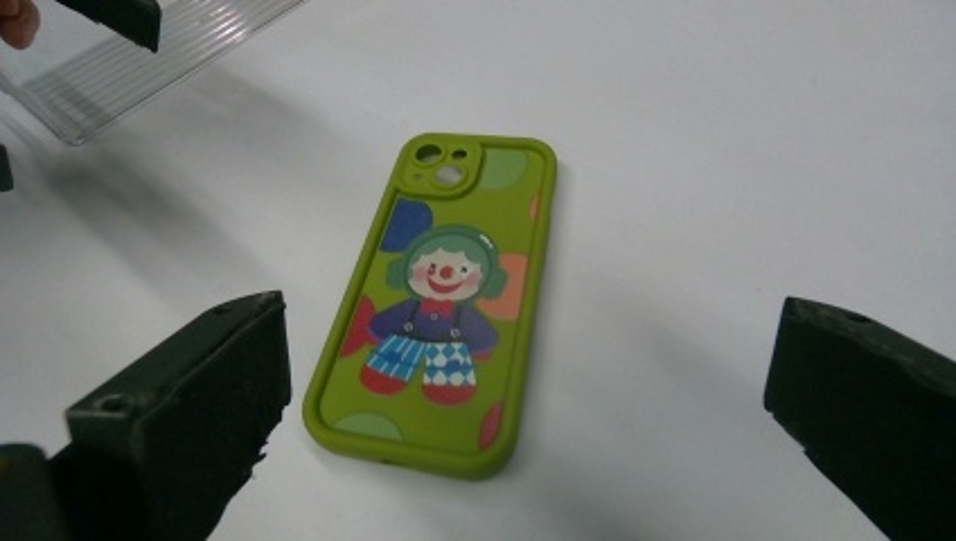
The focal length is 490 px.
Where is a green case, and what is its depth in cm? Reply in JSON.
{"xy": [415, 388], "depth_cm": 17.1}
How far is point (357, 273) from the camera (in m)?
0.200
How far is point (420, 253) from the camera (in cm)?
20.3
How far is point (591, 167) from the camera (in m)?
0.232
